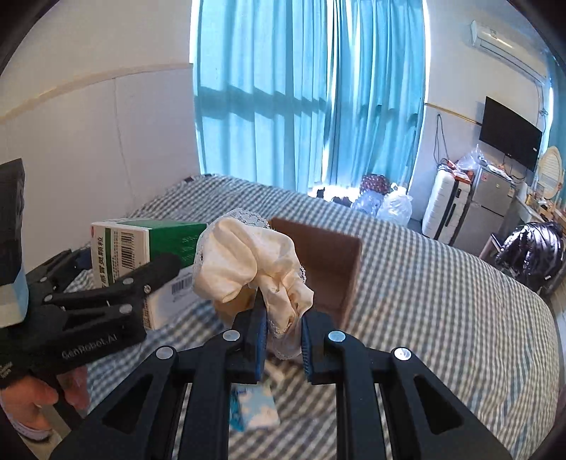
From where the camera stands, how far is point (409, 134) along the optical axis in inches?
67.03

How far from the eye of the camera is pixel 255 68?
928 millimetres

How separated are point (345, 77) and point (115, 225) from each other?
7.613 ft

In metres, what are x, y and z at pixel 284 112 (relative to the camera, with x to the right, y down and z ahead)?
(0.011, -0.831, 1.286)

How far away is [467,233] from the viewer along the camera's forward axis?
1.366 metres

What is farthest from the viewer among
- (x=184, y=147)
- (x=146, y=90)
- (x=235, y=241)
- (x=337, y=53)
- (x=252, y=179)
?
(x=337, y=53)

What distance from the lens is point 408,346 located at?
313mm

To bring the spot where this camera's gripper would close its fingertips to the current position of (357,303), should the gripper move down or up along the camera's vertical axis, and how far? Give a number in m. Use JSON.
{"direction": "down", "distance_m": 0.093}

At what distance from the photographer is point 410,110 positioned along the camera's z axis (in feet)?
5.147

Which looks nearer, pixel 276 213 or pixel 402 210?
pixel 276 213

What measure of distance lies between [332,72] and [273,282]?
7.534 ft

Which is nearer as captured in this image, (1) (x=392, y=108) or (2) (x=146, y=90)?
(2) (x=146, y=90)

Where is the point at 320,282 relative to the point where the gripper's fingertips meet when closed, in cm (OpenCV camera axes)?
(7.8, 5.6, 31.7)

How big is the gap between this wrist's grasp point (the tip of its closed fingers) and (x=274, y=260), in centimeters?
3.2

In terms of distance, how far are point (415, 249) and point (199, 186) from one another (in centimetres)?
74.7

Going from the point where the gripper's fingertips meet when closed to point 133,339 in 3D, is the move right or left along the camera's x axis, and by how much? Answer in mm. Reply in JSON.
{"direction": "left", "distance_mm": 75}

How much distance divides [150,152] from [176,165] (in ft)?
0.446

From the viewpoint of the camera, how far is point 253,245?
0.110 metres

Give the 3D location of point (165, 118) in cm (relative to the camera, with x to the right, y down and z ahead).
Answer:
(-42.2, -43.0, 61.5)

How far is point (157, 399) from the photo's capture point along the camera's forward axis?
0.040 m

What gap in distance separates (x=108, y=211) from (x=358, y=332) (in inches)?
31.13

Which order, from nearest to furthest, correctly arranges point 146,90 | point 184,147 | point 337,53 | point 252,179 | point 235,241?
point 235,241 < point 146,90 < point 184,147 < point 252,179 < point 337,53

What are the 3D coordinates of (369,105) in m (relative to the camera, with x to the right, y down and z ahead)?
(0.861, -1.308, 1.745)

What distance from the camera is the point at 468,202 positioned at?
125.9 cm

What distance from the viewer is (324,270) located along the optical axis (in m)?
0.465

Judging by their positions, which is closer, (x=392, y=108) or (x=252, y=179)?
(x=252, y=179)

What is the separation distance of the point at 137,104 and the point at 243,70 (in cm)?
64.3
